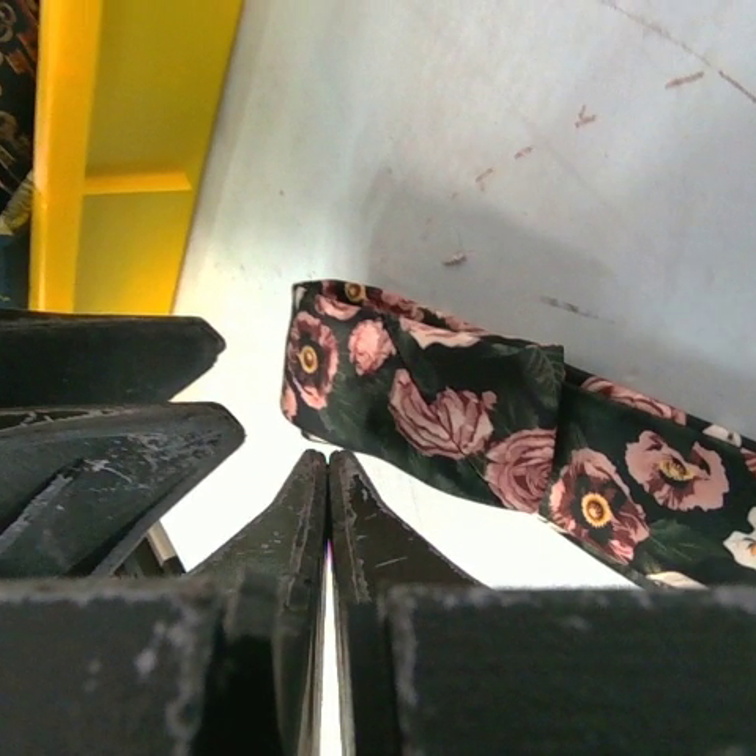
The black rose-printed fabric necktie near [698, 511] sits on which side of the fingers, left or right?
Right.
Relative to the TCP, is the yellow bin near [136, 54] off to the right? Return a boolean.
False
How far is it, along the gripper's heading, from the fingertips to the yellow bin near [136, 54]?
11.2 cm.
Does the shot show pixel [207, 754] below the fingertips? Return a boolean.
True.
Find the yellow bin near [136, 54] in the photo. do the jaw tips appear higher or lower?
Lower.
